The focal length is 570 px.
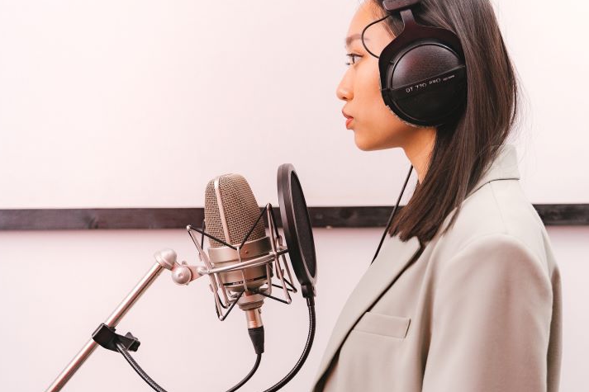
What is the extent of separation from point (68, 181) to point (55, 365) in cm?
48

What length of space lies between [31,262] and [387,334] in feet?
3.61

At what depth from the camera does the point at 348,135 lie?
4.67ft

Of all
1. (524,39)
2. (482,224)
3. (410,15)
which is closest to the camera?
(482,224)

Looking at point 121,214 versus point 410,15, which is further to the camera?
point 121,214

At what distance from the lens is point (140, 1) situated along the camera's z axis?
142 cm

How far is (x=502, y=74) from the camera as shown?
2.51 ft

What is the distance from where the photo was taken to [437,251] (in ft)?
2.28

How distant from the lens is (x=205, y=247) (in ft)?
4.65

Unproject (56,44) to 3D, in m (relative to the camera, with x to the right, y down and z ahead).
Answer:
(-0.59, -0.38, 1.43)

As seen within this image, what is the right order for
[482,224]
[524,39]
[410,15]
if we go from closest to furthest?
[482,224], [410,15], [524,39]

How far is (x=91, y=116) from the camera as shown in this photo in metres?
1.44

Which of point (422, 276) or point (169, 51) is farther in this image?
point (169, 51)

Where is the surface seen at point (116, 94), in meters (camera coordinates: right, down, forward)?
(-0.44, -0.25, 1.44)

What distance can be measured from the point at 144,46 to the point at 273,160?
0.43m

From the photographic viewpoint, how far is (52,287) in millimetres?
1489

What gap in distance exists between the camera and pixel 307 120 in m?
1.43

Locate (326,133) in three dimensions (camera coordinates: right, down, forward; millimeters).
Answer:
(82, -159, 1428)

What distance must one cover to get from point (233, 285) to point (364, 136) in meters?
0.29

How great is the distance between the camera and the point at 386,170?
1433mm

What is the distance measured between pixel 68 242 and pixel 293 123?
0.65 m

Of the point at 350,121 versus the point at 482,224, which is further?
the point at 350,121

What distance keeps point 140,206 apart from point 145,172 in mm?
87
